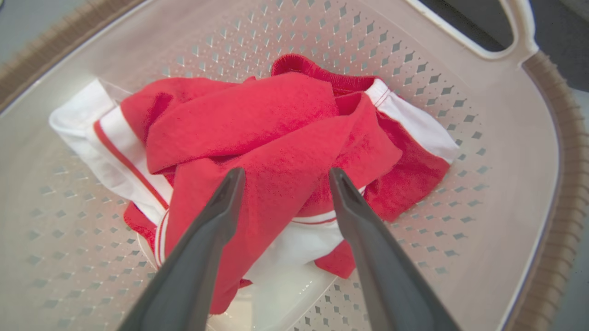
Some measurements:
the basket wall @ 497,174 depth value = 5 in.
the spot at 129,150 range from camera = 5 in.
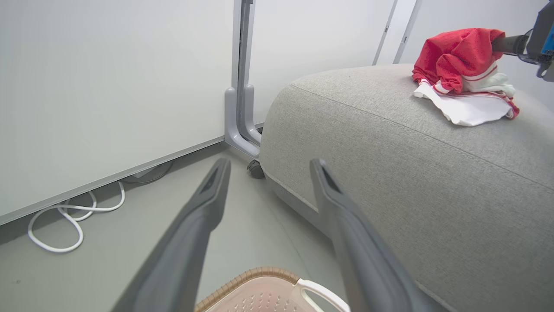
the spot at 255,154 depth value = 26 in.
the spot at 387,118 range from camera = 13 in.
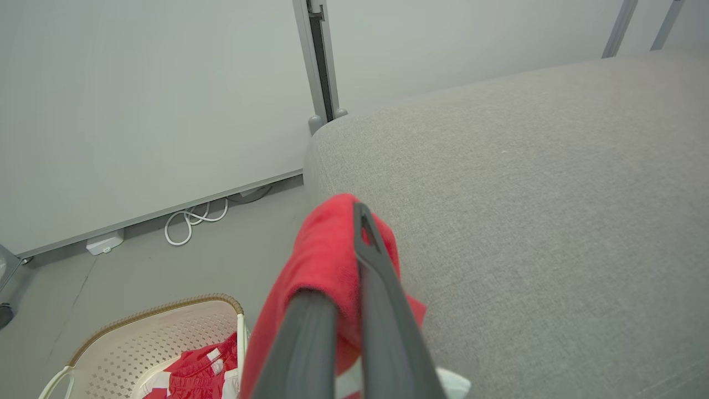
the seat @ 526,194 depth value = 11 in.
the small white box @ 102,243 range from camera = 31 in.
